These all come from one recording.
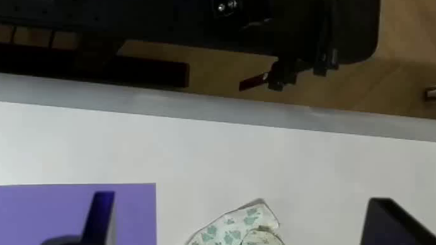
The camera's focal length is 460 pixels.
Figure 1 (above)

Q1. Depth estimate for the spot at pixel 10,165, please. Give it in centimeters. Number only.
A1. 52.4

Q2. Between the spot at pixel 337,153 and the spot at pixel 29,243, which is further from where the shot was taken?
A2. spot at pixel 337,153

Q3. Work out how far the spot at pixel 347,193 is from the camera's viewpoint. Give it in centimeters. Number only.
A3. 69.0

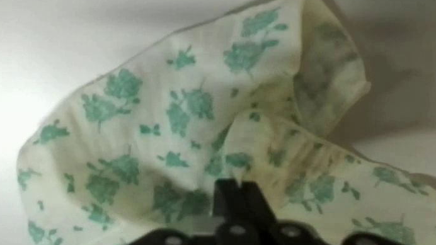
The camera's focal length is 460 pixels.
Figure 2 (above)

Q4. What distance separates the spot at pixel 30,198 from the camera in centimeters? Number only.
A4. 16.5

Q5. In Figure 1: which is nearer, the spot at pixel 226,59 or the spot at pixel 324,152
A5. spot at pixel 324,152

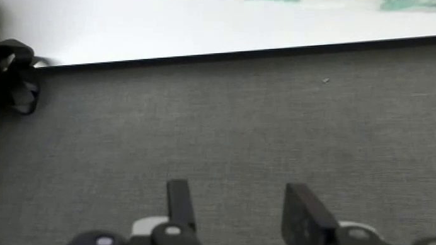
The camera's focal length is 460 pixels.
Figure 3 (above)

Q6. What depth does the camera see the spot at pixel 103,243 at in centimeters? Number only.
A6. 11.2

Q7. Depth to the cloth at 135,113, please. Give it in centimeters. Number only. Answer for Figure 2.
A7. 18.9

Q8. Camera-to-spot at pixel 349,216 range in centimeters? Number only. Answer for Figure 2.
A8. 19.0

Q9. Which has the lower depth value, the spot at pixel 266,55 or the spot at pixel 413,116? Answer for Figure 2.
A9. spot at pixel 266,55

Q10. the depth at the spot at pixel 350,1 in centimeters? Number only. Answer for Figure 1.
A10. 69.3

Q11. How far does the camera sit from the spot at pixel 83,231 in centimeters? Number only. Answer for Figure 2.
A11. 17.0

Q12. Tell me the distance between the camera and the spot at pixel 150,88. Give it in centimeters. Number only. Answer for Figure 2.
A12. 18.6

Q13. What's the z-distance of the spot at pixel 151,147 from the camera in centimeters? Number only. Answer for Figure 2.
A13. 19.5

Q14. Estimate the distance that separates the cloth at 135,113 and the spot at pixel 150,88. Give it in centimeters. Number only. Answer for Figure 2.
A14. 1.2

